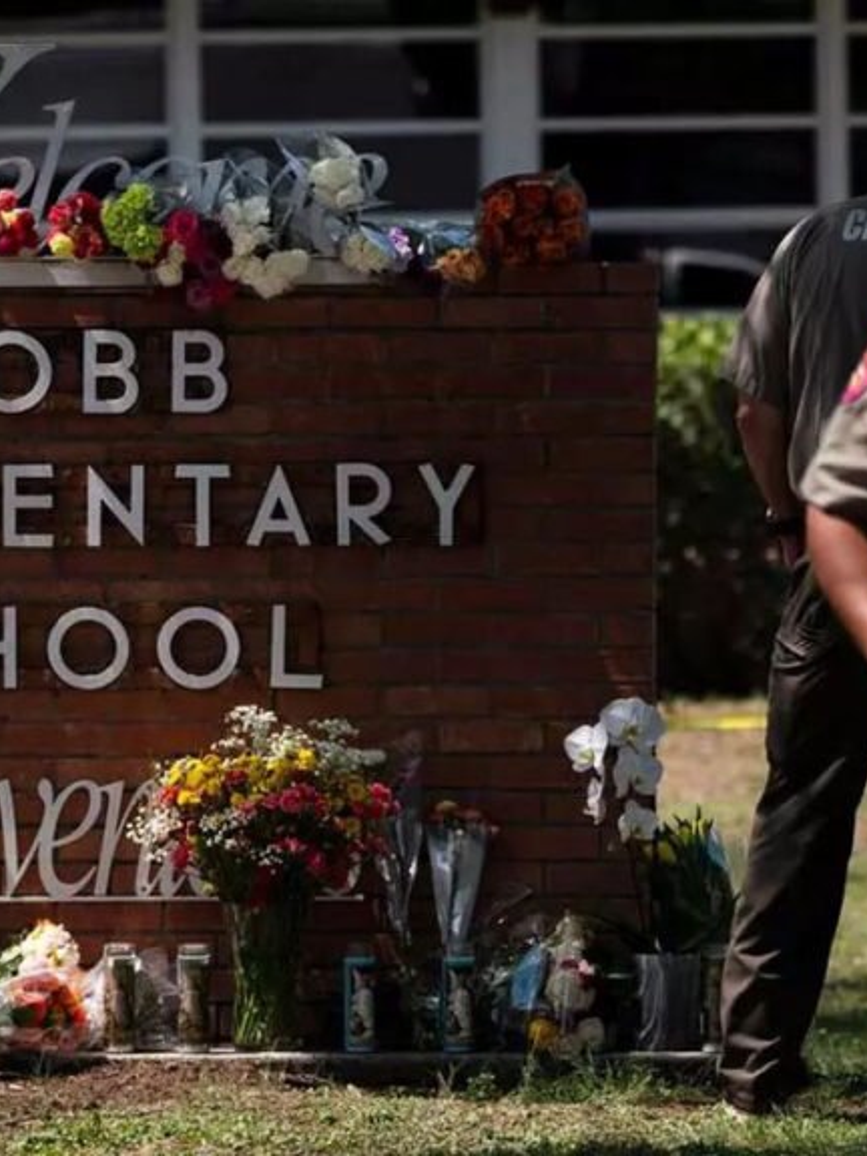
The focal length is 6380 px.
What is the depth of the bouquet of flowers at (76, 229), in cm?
1438.3
